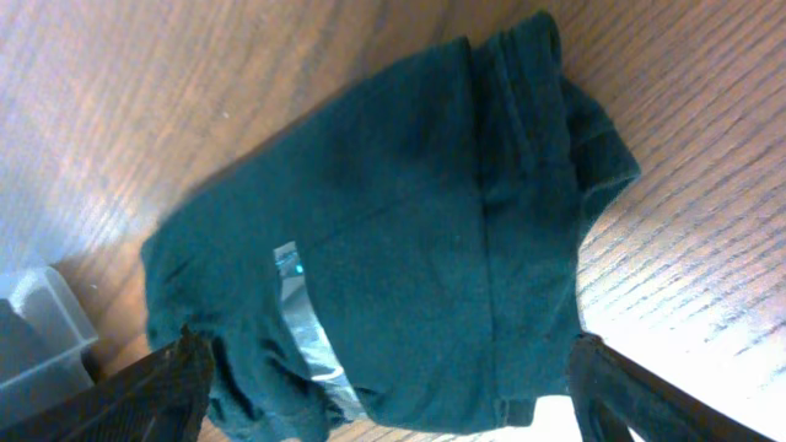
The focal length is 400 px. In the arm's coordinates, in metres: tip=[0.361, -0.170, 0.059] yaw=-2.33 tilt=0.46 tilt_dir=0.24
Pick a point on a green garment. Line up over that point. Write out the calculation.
Green garment: at (437, 188)
Going straight down, the gripper lands at: (439, 301)
Error right in the picture ≈ -0.002 m
Error up in the picture ≈ 0.038 m
Picture right, in the arm's axes = (cos(yaw), sin(yaw)) = (cos(-2.33), sin(-2.33)) = (-0.688, -0.725)
Picture up, in the arm's axes = (-sin(yaw), cos(yaw)) = (0.725, -0.688)
Move = error right * picture right + error up * picture up = -0.002 * (-0.688, -0.725) + 0.038 * (0.725, -0.688) = (0.029, -0.025) m
Goal = tip + move = (0.361, -0.170) + (0.029, -0.025) = (0.390, -0.195) m
Length of the move = sqrt(0.029^2 + (-0.025)^2) = 0.038 m
Already lined up (within 0.02 m)? 0.038 >= 0.02, so no
